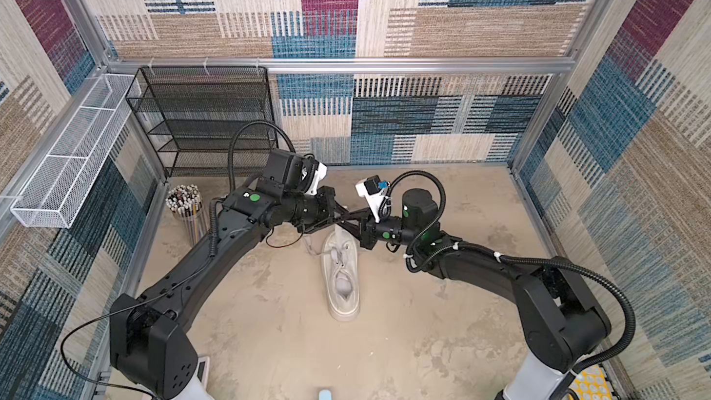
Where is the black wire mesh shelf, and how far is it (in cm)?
(192, 117), 109.9 cm
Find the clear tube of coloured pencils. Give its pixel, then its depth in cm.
(180, 199), 90.6 cm
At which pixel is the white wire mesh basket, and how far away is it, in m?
(58, 186), 0.730 m
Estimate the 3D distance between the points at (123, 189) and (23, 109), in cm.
36.9
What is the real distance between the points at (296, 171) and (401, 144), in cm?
66.4
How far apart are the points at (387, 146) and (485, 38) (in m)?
0.413
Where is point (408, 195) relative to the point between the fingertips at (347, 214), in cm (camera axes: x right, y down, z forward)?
11.6, -4.0, -5.4
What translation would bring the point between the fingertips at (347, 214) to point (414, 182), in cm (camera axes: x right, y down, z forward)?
13.0, -6.6, -4.3
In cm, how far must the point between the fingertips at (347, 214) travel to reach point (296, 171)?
19.2
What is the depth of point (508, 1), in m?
0.861
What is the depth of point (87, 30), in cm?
86.1
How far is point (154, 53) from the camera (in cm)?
94.0
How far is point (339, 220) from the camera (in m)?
0.740
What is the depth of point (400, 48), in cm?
95.0
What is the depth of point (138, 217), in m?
1.119
